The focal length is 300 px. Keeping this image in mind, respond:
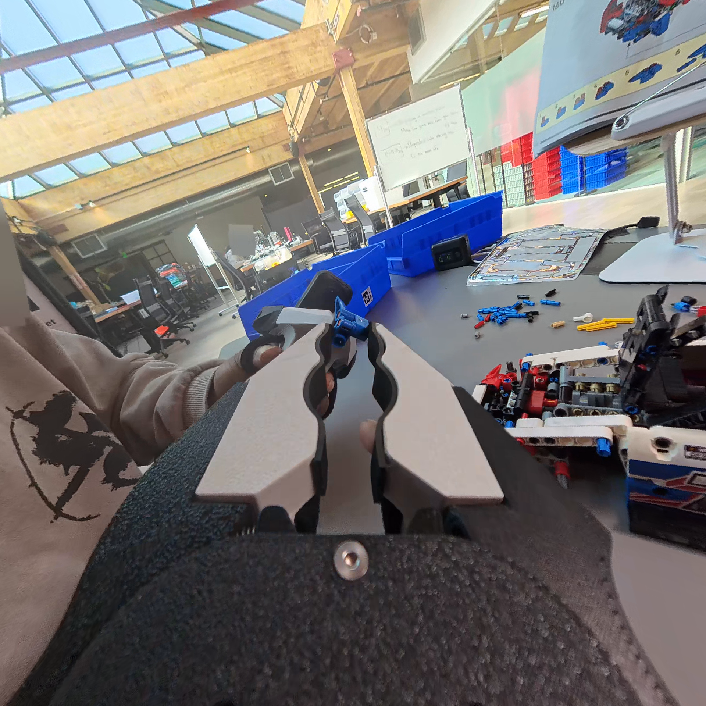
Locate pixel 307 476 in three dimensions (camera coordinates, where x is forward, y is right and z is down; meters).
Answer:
(0.070, -0.011, 0.029)

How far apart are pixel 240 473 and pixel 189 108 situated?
5894mm

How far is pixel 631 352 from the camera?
0.534 feet

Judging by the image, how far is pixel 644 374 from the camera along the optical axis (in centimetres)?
14.6

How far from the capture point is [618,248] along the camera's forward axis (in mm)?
440

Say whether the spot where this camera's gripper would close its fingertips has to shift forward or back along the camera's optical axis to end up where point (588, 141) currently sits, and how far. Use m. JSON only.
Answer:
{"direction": "forward", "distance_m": 0.196}

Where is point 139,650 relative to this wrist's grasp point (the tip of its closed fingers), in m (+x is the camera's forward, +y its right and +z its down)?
(-0.112, -0.029, 0.055)

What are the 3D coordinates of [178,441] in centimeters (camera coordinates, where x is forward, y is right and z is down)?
(7.5, -4.4, 2.3)

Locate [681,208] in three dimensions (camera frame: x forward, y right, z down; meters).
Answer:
(2.305, 2.554, -1.126)

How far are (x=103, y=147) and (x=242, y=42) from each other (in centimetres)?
290.3

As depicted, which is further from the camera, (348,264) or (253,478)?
(348,264)

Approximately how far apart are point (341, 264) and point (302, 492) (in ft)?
2.36

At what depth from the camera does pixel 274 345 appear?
226 millimetres

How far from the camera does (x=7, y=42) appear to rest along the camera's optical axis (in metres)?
3.50

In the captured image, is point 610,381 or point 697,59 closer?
point 610,381

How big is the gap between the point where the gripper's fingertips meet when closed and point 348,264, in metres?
0.61

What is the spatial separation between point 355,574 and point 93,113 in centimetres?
596.4

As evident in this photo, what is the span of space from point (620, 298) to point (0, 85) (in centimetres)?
674.6

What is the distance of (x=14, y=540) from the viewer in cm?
17.7

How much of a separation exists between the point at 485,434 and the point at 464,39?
6.44 meters

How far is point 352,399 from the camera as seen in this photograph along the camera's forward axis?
0.34 meters

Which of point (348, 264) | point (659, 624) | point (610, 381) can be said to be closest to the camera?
point (659, 624)

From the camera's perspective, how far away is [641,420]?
0.16 meters

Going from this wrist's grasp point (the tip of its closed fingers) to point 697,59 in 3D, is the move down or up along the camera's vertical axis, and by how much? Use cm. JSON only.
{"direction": "up", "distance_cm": 24.4}

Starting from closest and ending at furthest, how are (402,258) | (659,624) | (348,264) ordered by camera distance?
1. (659,624)
2. (402,258)
3. (348,264)

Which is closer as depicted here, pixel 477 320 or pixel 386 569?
pixel 386 569

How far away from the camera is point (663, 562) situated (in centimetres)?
13.5
